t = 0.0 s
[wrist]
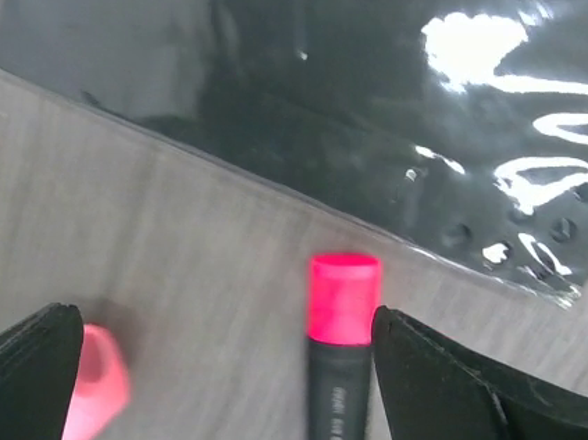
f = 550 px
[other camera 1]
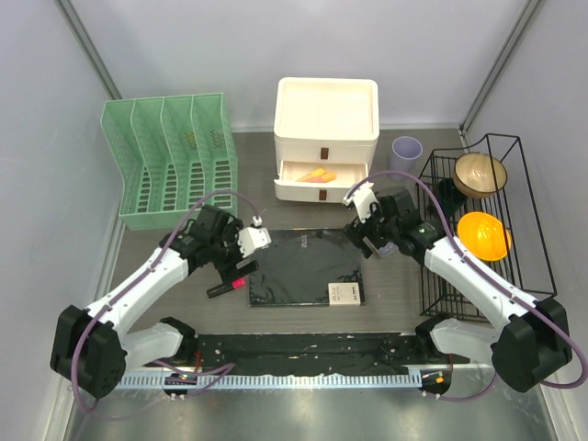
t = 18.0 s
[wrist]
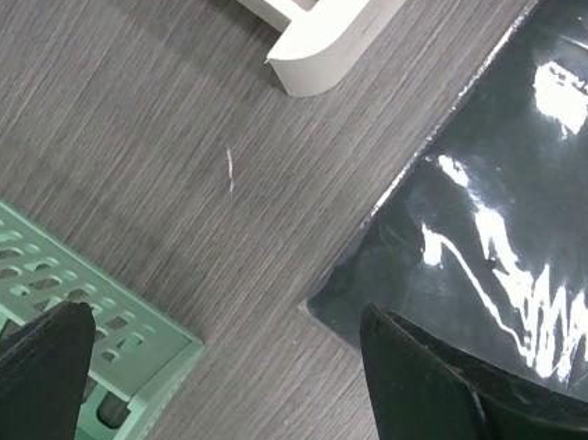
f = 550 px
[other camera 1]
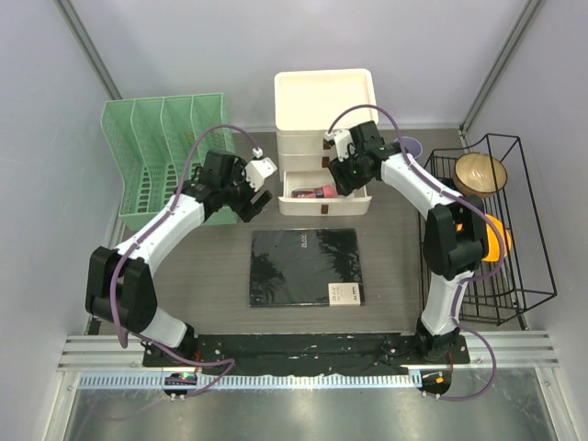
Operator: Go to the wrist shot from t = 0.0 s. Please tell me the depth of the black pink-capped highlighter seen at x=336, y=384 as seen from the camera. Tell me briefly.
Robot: The depth is 216mm.
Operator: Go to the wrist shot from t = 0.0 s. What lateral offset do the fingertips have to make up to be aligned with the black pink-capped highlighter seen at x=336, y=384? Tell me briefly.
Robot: Close to 43mm right.
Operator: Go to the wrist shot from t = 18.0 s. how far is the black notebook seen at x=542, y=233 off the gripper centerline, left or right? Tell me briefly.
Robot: 144mm right to line up with the black notebook seen at x=542, y=233.
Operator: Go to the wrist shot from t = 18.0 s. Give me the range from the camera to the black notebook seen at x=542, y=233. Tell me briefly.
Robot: The depth is 248mm.
